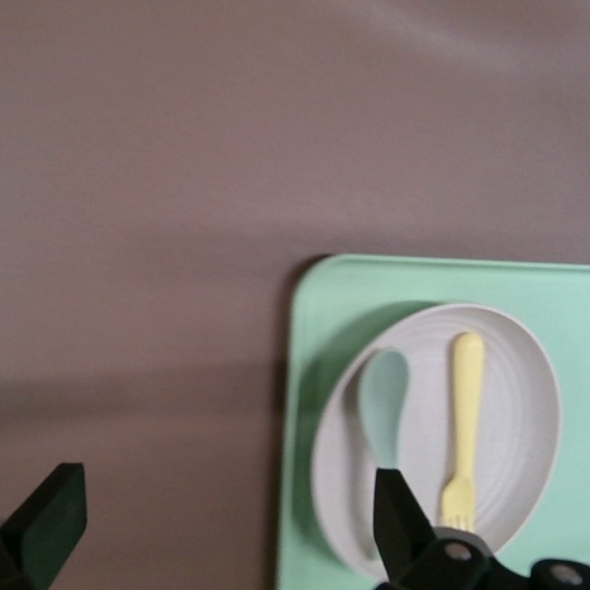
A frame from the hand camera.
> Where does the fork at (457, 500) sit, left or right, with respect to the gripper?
To center on the fork at (457, 500), the arm must translate right.
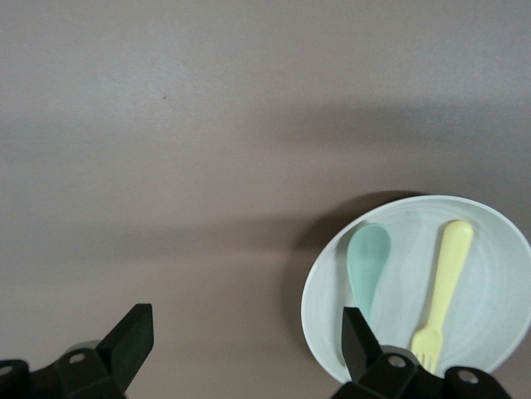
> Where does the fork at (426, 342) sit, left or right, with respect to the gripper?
To center on the fork at (426, 342), the arm must translate right.
